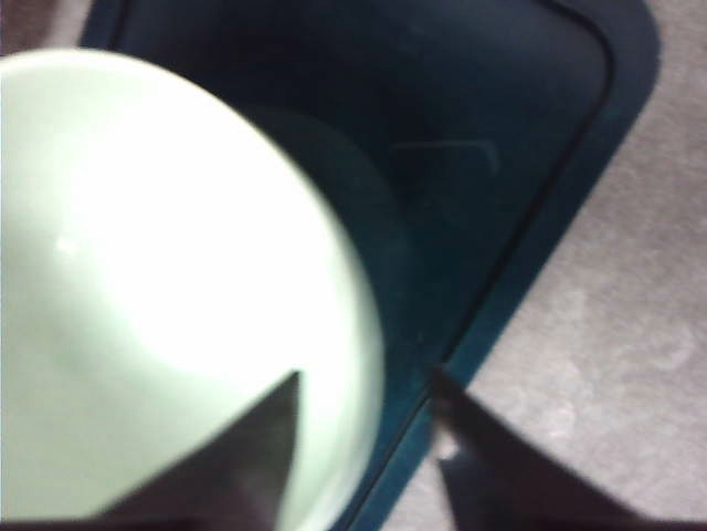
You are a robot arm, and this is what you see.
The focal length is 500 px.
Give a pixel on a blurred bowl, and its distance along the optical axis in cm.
[166, 287], 15.5 cm

